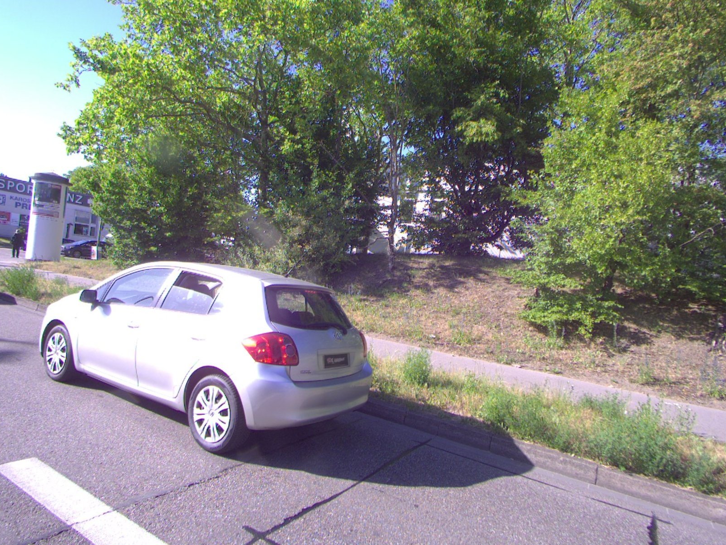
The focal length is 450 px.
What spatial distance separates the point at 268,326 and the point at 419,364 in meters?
3.08

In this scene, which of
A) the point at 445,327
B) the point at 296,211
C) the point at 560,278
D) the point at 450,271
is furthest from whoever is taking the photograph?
the point at 296,211

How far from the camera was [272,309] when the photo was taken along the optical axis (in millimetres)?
3746

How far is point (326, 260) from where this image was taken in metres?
14.5

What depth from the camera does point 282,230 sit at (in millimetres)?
14051

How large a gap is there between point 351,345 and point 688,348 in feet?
27.0

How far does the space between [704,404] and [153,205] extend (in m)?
17.4

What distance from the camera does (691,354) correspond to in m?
8.69

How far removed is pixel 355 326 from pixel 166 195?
47.1 feet

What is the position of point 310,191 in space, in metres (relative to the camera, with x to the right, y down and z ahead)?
(-1.79, -2.61, 15.15)

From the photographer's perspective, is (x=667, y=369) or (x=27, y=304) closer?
(x=667, y=369)

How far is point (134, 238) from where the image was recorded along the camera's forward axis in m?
16.6

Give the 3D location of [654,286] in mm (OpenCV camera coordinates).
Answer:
(6395, 297, 9839)

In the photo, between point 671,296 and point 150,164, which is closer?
point 671,296

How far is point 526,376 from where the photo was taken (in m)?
7.76

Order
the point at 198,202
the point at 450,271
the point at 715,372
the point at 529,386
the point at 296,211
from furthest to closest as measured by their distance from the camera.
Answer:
the point at 198,202
the point at 296,211
the point at 450,271
the point at 715,372
the point at 529,386

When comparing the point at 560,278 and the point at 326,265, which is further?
the point at 326,265

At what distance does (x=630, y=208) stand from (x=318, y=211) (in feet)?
28.9

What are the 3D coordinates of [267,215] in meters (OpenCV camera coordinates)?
(-3.11, -1.78, 14.53)

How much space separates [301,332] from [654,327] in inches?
358

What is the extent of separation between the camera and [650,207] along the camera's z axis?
856 cm

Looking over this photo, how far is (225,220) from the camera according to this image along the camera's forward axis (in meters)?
15.4

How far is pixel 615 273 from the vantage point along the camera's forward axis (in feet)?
35.3
